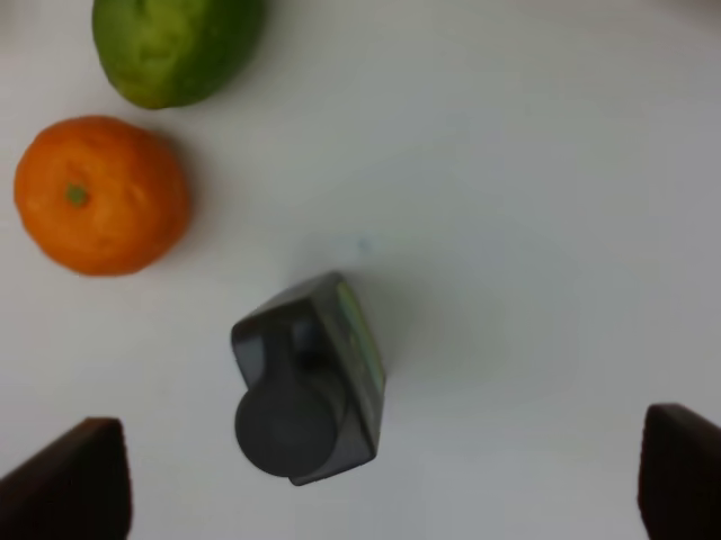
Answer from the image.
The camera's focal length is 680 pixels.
The green round fruit at (175,46): left or right of the hand?

Confirmed: left.

The green round fruit at (175,46) — how far ahead of the fingertips along the approach axis?

18.4 centimeters along the approach axis.

